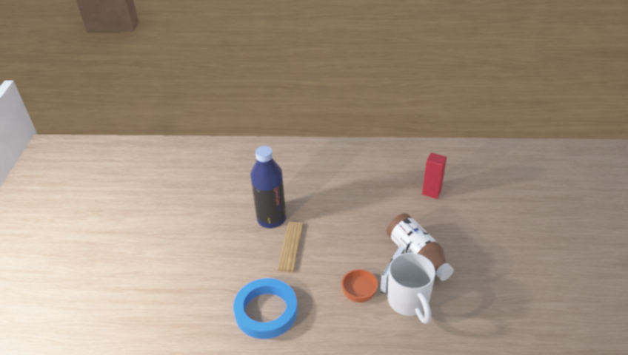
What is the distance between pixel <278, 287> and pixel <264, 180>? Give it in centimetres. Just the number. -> 20
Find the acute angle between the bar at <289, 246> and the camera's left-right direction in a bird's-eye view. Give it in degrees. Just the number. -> 82
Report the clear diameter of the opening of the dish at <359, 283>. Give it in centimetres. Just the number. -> 6
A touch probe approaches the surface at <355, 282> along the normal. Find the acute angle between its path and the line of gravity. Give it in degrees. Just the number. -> 0
